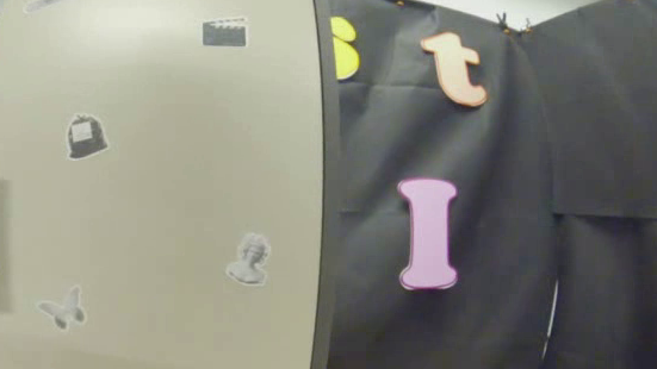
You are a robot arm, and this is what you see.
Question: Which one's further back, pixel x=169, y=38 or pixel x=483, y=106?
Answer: Pixel x=483, y=106 is the farther one.

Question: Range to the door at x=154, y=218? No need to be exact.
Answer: 0.34 m from the camera.

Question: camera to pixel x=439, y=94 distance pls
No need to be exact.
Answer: Roughly 1.08 m.

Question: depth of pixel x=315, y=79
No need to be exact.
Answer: It's roughly 0.40 m from the lens.

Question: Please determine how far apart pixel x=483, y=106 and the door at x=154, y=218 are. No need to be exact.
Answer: ~1.05 m

